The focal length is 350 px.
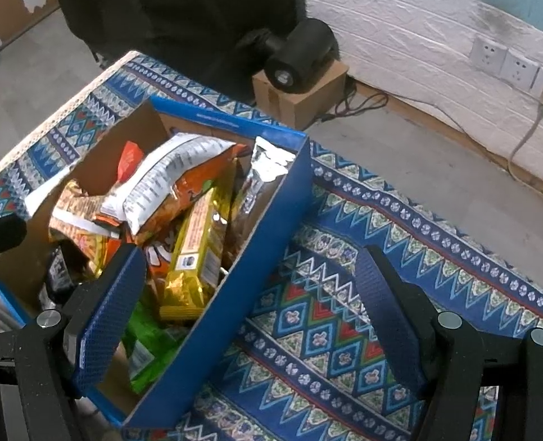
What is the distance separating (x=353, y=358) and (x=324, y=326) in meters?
0.047

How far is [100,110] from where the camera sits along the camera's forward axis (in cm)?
55.2

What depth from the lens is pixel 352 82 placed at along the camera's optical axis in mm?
997

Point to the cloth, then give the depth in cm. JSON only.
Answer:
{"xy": [331, 337], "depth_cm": 33.6}

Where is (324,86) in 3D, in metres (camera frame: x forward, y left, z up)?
(0.895, -0.150, 0.364)

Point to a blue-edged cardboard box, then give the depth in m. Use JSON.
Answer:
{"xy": [266, 226], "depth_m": 0.300}

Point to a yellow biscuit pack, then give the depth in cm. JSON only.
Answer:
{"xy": [193, 254], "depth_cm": 28.8}

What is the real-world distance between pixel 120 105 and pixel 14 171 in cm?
24.0

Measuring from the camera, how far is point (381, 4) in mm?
713

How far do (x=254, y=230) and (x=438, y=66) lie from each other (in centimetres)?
75.1

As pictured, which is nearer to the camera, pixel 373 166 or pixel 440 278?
pixel 440 278

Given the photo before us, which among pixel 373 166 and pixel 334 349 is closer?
pixel 334 349

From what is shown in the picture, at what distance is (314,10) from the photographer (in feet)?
2.838

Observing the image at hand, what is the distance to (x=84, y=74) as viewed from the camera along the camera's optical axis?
1.276 meters

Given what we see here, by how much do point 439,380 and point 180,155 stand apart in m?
0.289

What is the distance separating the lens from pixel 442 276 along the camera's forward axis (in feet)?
1.144

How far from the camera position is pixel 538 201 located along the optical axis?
0.750 meters

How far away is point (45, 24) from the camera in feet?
5.476

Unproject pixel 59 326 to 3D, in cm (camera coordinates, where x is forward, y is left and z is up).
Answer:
(7.3, 5.2, -2.9)
